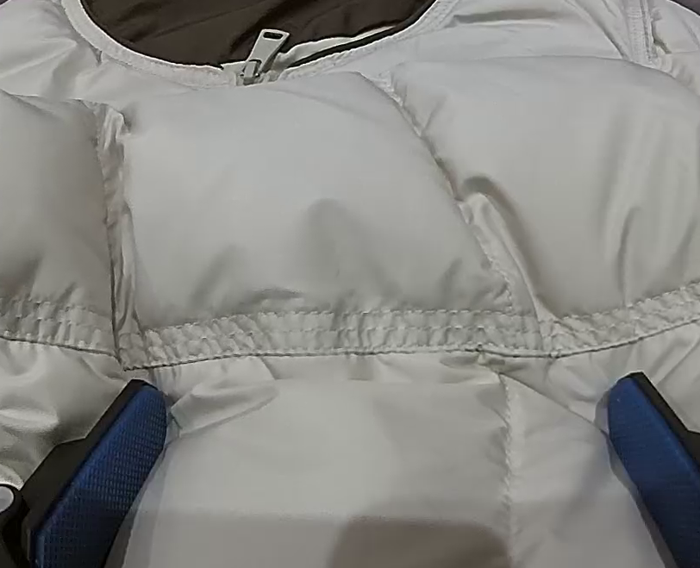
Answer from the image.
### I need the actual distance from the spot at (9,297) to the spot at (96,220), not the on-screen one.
About 0.03m.

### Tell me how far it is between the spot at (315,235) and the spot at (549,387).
About 0.06m.

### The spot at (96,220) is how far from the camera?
About 0.11m.

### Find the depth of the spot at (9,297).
About 0.09m.

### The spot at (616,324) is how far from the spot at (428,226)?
About 0.05m.

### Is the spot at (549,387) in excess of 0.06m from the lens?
Yes.

